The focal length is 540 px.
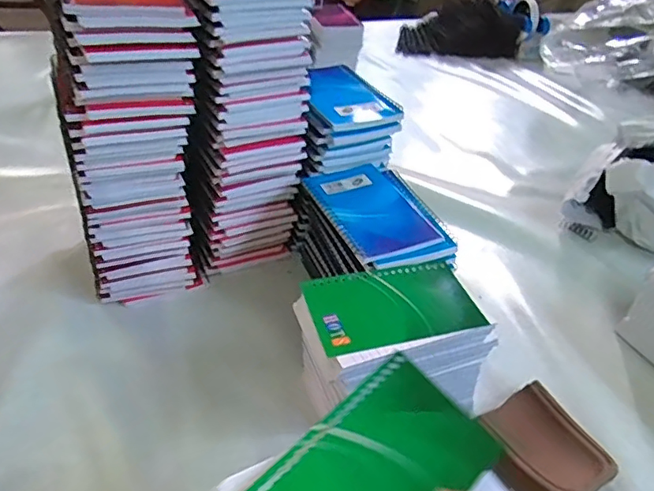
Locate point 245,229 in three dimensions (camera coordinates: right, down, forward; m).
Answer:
(-0.084, -0.017, 0.559)

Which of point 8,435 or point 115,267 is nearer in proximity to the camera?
point 8,435

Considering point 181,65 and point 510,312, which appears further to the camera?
point 510,312

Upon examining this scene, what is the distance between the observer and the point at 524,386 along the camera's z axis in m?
0.48

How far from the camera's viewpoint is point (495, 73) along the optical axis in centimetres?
112.9

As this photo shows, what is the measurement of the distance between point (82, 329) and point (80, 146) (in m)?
0.18

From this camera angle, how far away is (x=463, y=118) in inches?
38.30

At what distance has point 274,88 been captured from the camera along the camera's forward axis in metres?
0.48

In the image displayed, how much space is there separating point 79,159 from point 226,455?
26.3 cm

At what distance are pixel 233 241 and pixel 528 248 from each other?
36.1cm

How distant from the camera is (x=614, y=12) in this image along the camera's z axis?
3.142ft

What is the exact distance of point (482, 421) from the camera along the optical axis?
44.1 cm

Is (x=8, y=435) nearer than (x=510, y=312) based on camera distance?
Yes

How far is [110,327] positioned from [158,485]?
0.18 metres

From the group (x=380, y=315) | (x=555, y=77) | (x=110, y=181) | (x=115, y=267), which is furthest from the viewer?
(x=555, y=77)

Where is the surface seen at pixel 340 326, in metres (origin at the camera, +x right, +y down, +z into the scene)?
(0.010, 0.060, 0.403)

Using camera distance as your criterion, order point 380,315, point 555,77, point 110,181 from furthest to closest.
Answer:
point 555,77 → point 110,181 → point 380,315

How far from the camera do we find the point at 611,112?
1.02 m

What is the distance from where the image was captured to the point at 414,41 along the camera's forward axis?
1.21 metres

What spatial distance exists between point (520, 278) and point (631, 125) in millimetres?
273

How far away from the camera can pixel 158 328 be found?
0.53 meters

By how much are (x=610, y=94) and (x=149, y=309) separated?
0.98 metres

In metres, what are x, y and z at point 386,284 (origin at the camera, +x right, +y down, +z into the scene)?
(0.048, 0.032, 0.442)
